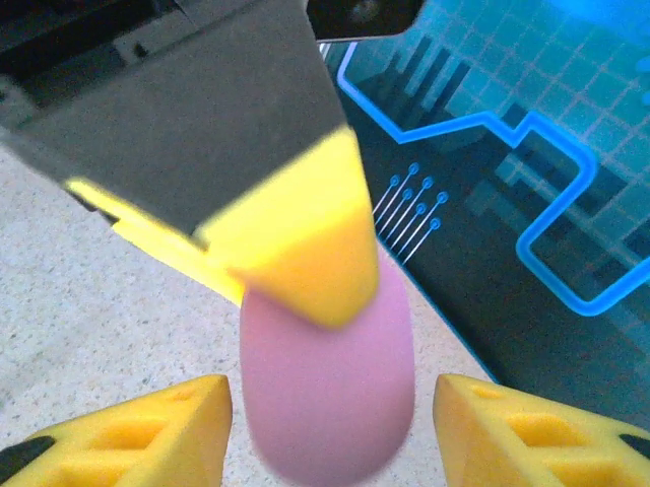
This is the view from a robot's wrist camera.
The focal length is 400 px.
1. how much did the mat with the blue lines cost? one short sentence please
i can't tell the price of the mat from a photo.
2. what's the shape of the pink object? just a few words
rounded oblong
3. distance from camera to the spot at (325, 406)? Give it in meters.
0.087 m
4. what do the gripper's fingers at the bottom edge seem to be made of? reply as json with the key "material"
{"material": "plastic"}
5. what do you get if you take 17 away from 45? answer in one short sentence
45 minus 17 is 28.
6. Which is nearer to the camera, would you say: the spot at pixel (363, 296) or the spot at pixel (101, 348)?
the spot at pixel (363, 296)
